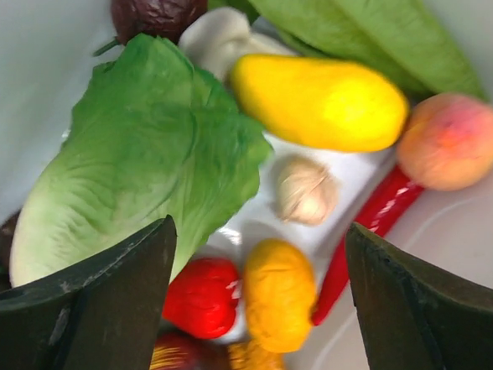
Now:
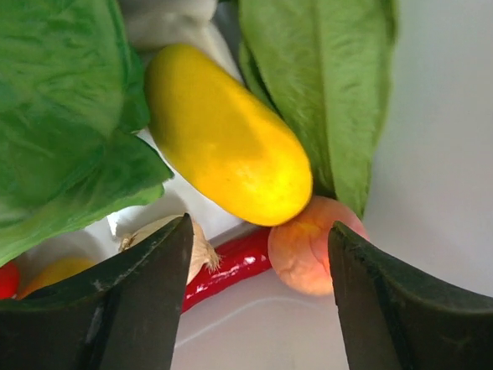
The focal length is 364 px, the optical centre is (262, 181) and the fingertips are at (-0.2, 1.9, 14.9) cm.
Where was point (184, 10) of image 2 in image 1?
[228, 35]
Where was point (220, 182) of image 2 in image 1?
[318, 129]
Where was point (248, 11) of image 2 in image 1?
[263, 6]
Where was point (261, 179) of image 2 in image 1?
[344, 108]
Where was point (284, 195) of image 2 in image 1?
[372, 109]
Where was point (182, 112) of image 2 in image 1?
[262, 96]
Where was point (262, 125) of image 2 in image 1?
[320, 70]
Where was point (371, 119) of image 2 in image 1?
[409, 8]
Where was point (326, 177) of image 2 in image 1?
[416, 82]
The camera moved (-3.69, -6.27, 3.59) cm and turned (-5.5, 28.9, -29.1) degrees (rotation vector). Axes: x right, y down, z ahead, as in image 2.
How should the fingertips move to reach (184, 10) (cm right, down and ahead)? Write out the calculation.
Match in image 1: (228, 35)
Lens distortion: small
With the camera's turn undone = (228, 35) rotated by (5.5, -28.9, 29.1) degrees = (127, -79)
Shift in y = -79 - 10 = -89 px
Pixels from centre = -79 - 181 = -260 px
Depth = (focal length * move down - pixels from centre * move ahead) / shift = (364 * (-6.27) - (-260) * 3.59) / (-89) = (-2282.28 - (-933.4)) / (-89) = -1348.88 / (-89) = 15.2 cm
Right of the camera = (x - centre x) * depth / focal length = (184 - 262) * 15.2 / 364 = -3.3 cm
Down from the camera = (y - centre y) * depth / focal length = (10 - 181) * 15.2 / 364 = -7.1 cm
Offset = (right, down, depth) - fingertips = (-3.3, -7.1, 15.2) - (-0.2, 1.9, 14.9) = (-3.1, -9.0, 0.3) cm
Would the fingertips close on that exact spot? no
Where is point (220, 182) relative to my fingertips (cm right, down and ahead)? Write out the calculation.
Match in image 1: (318, 129)
Lens distortion: small
With the camera's turn undone = (318, 129) rotated by (5.5, -28.9, 29.1) degrees = (166, 79)
Shift in y = 79 - 182 = -103 px
Pixels from centre = 79 - 181 = -102 px
Depth = (focal length * move down - pixels from centre * move ahead) / shift = (364 * (-6.27) - (-102) * 3.59) / (-103) = (-2282.28 - (-366.18)) / (-103) = -1916.1 / (-103) = 18.6 cm
Right of the camera = (x - centre x) * depth / focal length = (220 - 262) * 18.6 / 364 = -2.1 cm
Down from the camera = (y - centre y) * depth / focal length = (182 - 181) * 18.6 / 364 = 0.1 cm
Offset = (right, down, depth) - fingertips = (-2.1, 0.1, 18.6) - (-0.2, 1.9, 14.9) = (-1.9, -1.8, 3.7) cm
Would the fingertips close on that exact spot? no
